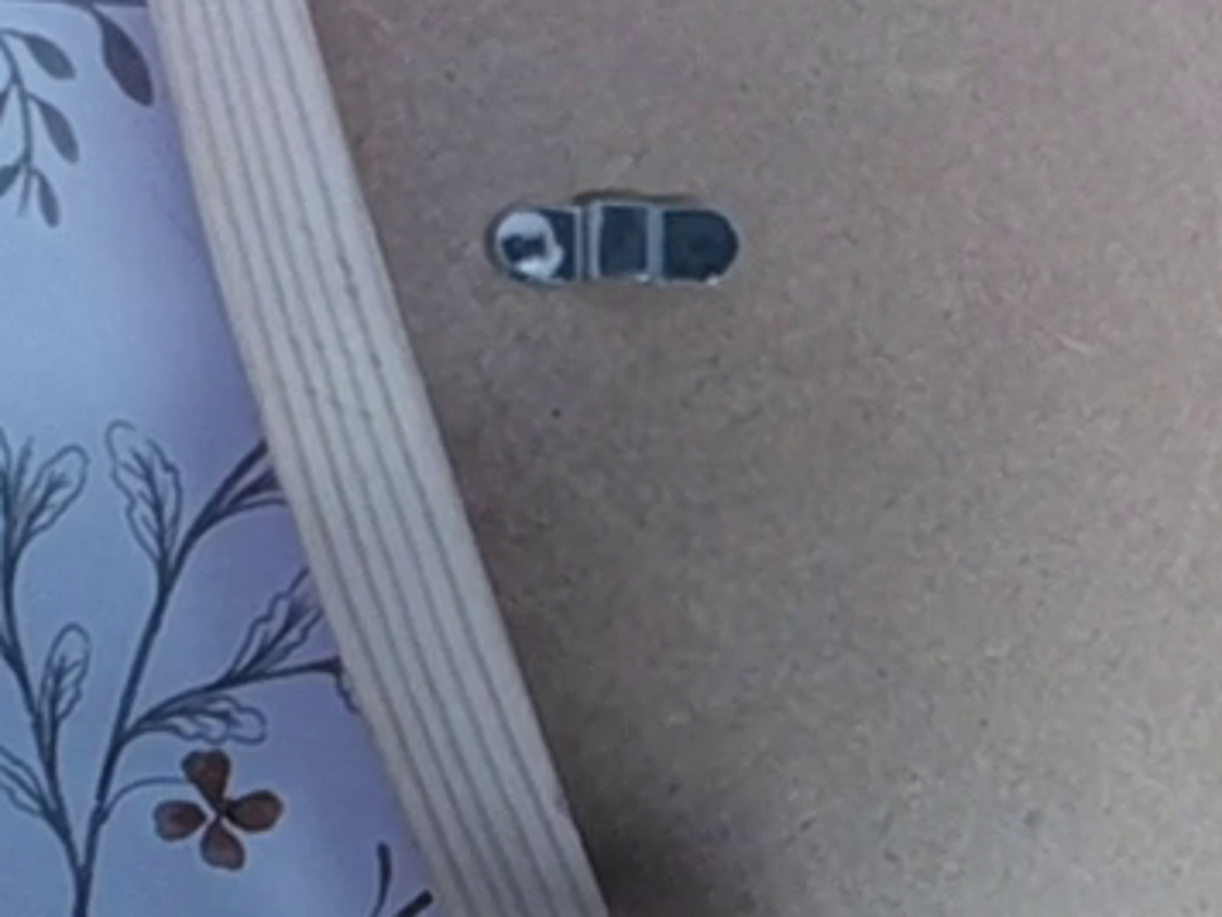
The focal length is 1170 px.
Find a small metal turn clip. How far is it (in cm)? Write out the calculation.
Pixel: (609, 235)
Opposite edges: (489, 238), (736, 238)
Apparent span = 736 - 489 = 247 px
Physical span ~ 2.5 cm
Distance = focal length * physical span / apparent span = 1170 * 2.5 / 247 = 11.8 cm
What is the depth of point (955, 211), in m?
0.13
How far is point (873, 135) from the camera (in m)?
0.12
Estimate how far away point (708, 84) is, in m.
0.12
